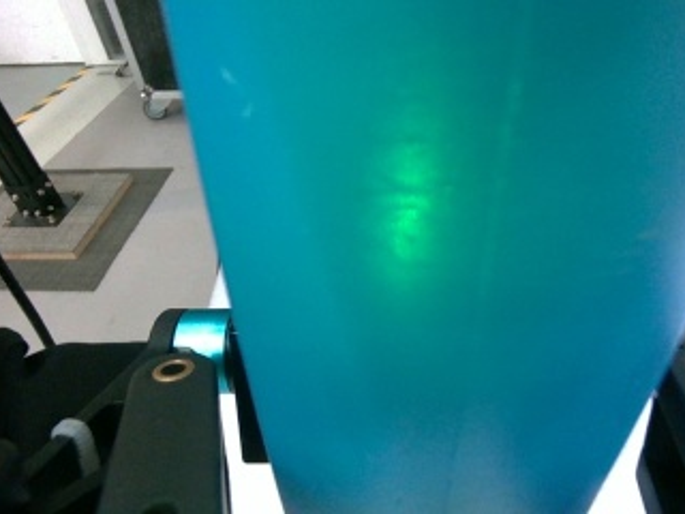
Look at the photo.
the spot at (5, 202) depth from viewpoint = 1997 millimeters
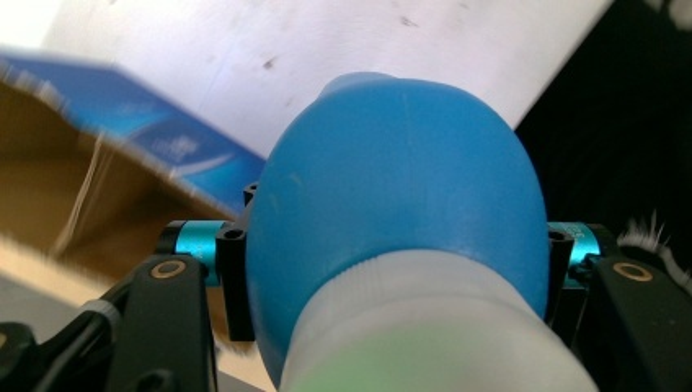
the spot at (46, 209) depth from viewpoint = 270 millimeters
